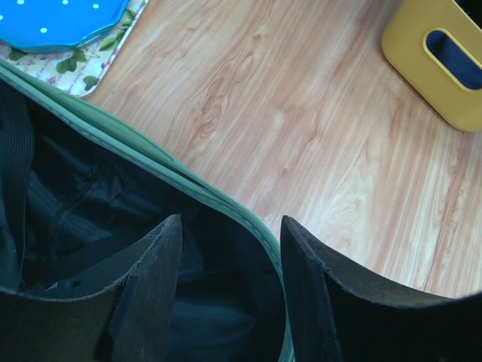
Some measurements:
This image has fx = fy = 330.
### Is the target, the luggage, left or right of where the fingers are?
left

